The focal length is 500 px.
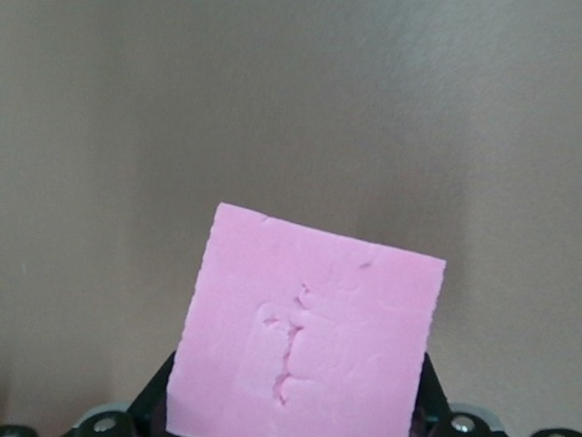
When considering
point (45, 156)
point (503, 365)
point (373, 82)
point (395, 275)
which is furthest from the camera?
point (45, 156)

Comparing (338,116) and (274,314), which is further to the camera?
(338,116)

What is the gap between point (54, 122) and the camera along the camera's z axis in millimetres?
246

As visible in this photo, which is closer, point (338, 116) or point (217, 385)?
point (217, 385)

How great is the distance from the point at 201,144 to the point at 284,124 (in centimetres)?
4.0

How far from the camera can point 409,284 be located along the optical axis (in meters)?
0.123

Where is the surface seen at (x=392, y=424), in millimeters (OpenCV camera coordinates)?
(25, 50, 118)

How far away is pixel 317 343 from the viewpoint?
0.124m

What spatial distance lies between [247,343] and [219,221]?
3.3cm

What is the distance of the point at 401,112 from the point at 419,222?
0.050 m

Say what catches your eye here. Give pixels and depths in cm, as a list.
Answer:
- pink block [305,348]: 12.4 cm

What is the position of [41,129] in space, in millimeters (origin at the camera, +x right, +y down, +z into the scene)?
(-120, -43, 247)

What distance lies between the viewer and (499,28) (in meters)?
0.212

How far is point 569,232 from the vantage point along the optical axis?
19.8 centimetres

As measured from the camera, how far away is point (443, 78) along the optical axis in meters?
0.214

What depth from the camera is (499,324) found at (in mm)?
200

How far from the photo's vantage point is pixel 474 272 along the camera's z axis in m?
0.204
